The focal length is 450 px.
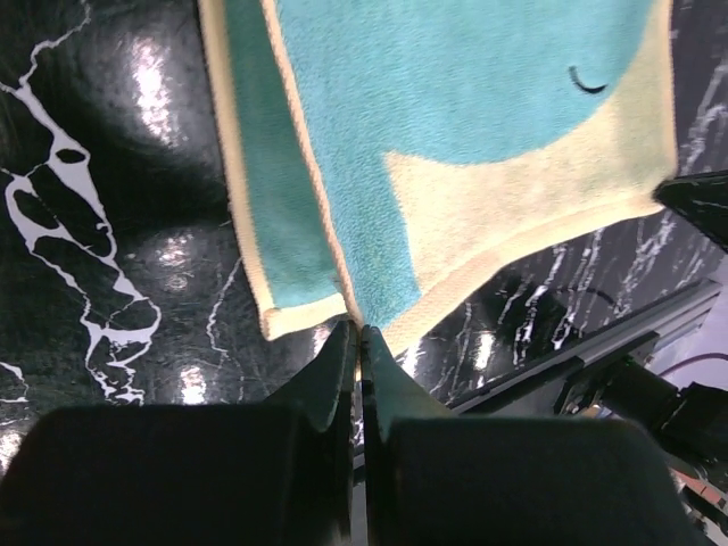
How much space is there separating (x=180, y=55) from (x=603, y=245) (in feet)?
1.143

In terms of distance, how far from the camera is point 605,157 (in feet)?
0.817

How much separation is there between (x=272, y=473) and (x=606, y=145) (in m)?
0.273

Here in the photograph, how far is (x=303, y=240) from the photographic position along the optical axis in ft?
0.614

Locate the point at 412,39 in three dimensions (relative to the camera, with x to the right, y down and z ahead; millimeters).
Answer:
(18, -93, 171)

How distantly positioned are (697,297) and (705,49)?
1.375ft

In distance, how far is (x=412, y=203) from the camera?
0.618 ft

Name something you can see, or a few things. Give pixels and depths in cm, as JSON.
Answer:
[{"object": "yellow hem", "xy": [478, 262], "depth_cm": 21.9}]

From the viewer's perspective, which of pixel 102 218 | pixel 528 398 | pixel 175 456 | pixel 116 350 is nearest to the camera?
pixel 175 456

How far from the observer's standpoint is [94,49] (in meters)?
0.124

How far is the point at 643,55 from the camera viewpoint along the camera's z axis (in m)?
0.237

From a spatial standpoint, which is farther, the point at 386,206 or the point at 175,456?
the point at 386,206

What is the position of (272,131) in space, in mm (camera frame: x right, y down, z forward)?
(-34, -53, 161)

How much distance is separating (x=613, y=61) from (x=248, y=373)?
0.808 ft

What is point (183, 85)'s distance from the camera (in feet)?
0.461

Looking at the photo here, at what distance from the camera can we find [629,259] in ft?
1.360

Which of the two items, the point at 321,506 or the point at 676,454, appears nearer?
the point at 321,506

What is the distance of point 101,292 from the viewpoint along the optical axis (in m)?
0.155
